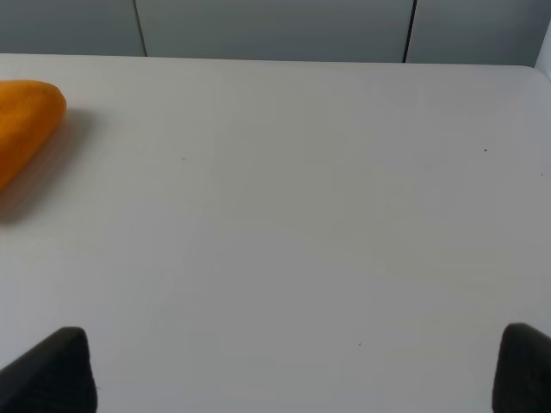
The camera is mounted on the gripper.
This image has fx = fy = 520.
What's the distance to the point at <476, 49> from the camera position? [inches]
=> 27.9
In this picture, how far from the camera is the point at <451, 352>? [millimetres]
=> 386
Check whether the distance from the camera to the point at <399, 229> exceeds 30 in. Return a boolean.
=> False
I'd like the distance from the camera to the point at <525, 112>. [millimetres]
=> 579
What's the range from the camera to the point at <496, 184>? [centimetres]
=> 50.4
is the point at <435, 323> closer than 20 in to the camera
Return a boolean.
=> True
